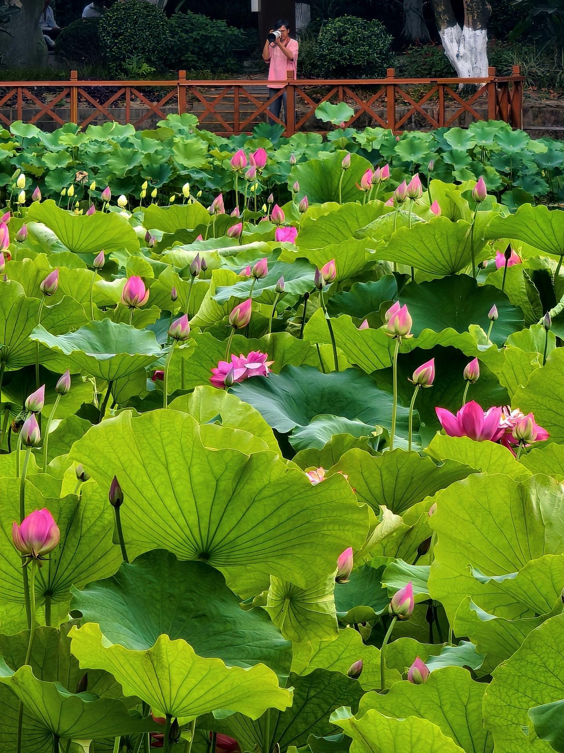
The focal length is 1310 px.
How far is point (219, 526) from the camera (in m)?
2.61
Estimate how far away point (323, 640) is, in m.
2.67
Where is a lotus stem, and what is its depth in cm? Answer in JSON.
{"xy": [394, 391], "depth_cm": 336.9}
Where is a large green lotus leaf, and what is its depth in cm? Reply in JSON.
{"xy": [219, 499], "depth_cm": 259.5}
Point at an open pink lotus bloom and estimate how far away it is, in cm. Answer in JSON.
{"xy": [472, 422], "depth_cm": 319.3}
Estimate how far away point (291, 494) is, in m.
2.58
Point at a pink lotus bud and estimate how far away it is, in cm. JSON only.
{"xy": [36, 535], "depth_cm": 244.2}
